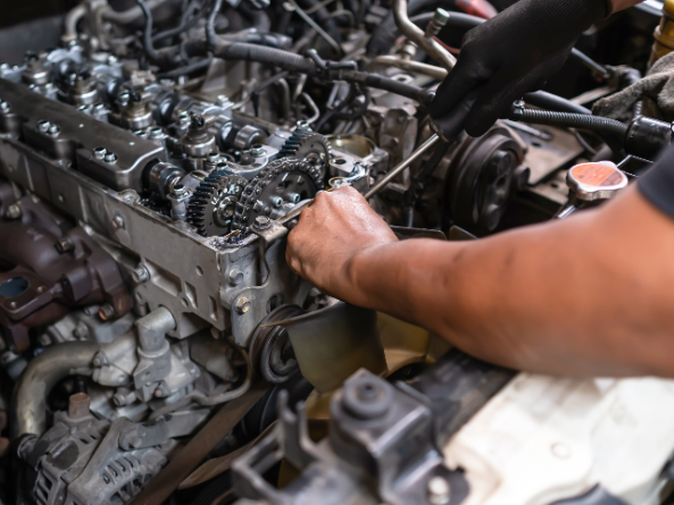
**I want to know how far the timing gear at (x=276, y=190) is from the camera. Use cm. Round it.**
78 centimetres

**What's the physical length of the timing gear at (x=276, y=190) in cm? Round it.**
9 centimetres

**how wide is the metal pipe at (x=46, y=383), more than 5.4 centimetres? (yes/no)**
no

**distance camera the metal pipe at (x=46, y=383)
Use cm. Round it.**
86 centimetres

